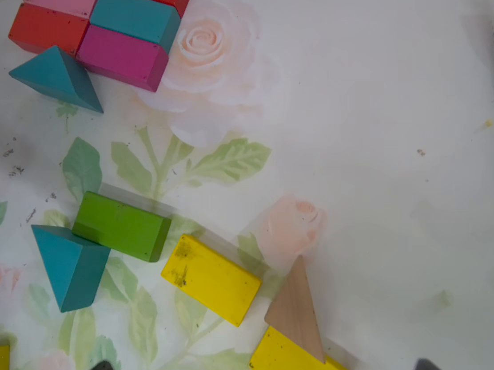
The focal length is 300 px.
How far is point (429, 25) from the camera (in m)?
0.215
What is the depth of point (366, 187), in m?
0.205
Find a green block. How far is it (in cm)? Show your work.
Location: (111, 223)
Opposite edges: (78, 212), (164, 242)
Span in pixels = sqrt((164 - 78)^2 + (242 - 212)^2) = 91 px
Physical span ≈ 6.3 cm
Depth = focal length * physical span / span in pixels = 300 * 6.3 / 91 = 20.8 cm
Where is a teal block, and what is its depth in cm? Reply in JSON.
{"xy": [73, 256], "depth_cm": 18.8}
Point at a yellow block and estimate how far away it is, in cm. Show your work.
Location: (218, 282)
Opposite edges: (171, 254), (250, 304)
Span in pixels = sqrt((250 - 171)^2 + (304 - 254)^2) = 93 px
Physical span ≈ 6.0 cm
Depth = focal length * physical span / span in pixels = 300 * 6.0 / 93 = 19.4 cm
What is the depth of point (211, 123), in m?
0.223
